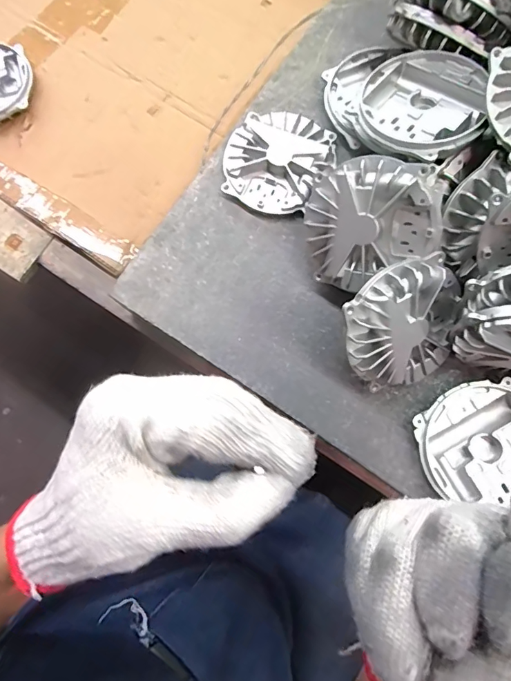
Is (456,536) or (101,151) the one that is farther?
(101,151)

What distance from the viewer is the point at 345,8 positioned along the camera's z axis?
487 mm

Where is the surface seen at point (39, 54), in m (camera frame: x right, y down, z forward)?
(-0.283, -0.374, 0.568)

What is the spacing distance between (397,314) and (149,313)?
22.7cm

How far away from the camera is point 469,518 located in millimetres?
175

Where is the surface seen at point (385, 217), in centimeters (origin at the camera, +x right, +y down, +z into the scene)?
(10.7, -10.1, 35.6)

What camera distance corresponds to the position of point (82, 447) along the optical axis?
203 mm

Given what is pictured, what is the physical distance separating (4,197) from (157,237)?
24.0 cm

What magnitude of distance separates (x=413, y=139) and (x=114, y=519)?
1.140ft

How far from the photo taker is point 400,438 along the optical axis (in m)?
0.382

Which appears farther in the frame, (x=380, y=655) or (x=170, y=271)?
(x=170, y=271)

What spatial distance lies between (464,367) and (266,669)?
0.343m

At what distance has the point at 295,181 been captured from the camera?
1.392ft

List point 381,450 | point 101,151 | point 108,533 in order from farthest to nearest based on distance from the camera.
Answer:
1. point 101,151
2. point 381,450
3. point 108,533

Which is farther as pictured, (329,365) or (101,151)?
(101,151)

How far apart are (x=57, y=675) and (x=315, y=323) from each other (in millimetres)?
320

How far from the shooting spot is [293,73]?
18.32 inches

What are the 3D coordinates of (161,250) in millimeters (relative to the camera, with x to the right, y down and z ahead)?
(-93, -89, 429)

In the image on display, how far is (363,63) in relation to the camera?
1.451ft

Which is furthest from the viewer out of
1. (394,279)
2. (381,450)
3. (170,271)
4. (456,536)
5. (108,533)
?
(170,271)

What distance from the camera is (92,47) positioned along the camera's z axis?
1.878 feet

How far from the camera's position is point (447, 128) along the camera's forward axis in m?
0.352

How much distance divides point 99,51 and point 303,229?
39.6 cm
